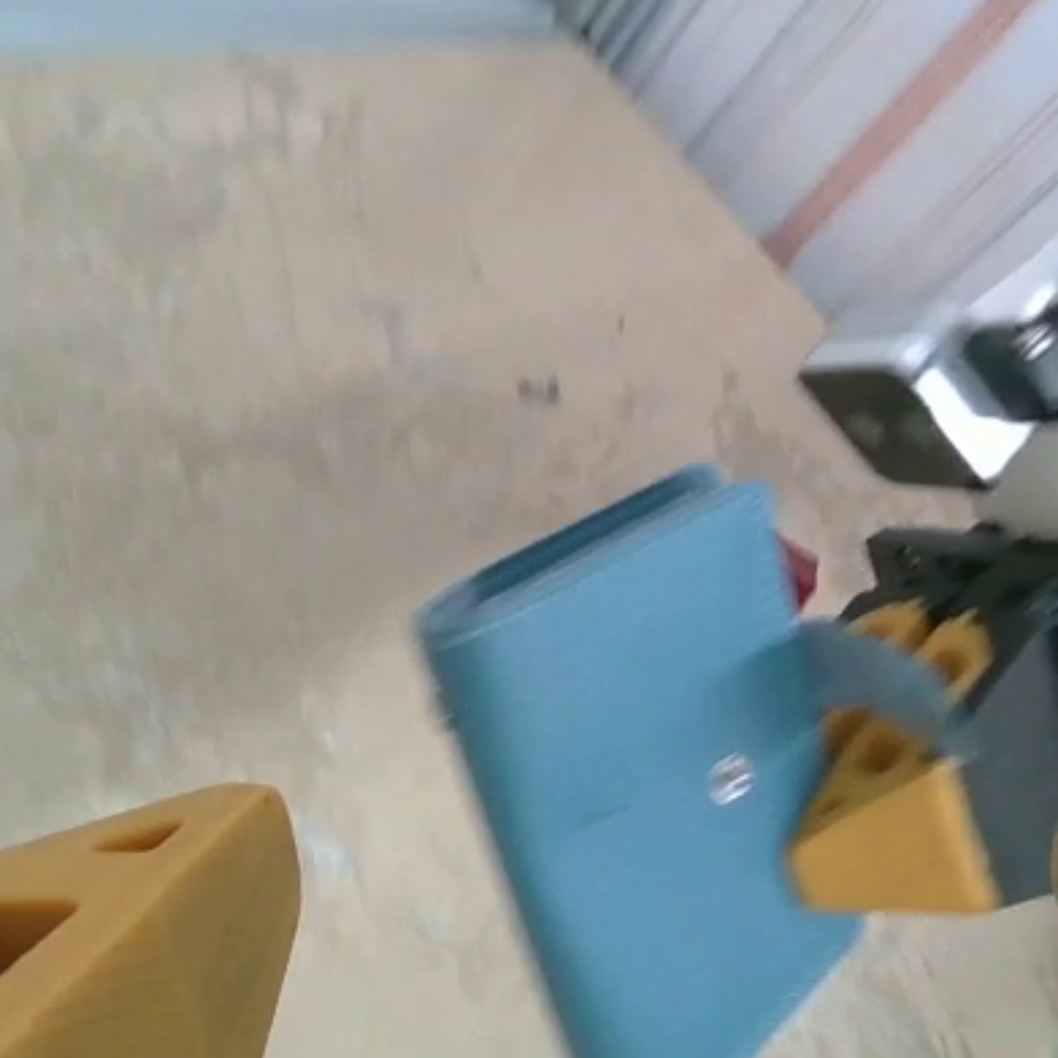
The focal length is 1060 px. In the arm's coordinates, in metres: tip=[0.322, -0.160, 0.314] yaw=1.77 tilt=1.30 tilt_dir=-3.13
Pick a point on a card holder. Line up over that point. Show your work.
Card holder: pixel (645, 821)
Where the gripper would land: below the picture
Error right in the picture ≈ 0.047 m
Error up in the picture ≈ 0.041 m
Picture right, in the arm's axes = (cos(yaw), sin(yaw)) = (cos(1.77), sin(1.77)) = (-0.198, 0.980)
Picture up, in the arm's axes = (-sin(yaw), cos(yaw)) = (-0.980, -0.198)
Move = error right × picture right + error up × picture up = 0.047 × (-0.198, 0.980) + 0.041 × (-0.980, -0.198) = (-0.049, 0.038) m
Goal = tip + move = (0.322, -0.160) + (-0.049, 0.038) = (0.273, -0.122) m
Distance to move = √((-0.049)² + 0.038²) = 0.062 m
Lined up to begin with (within 0.02 m)? 0.062 ≥ 0.02, so no
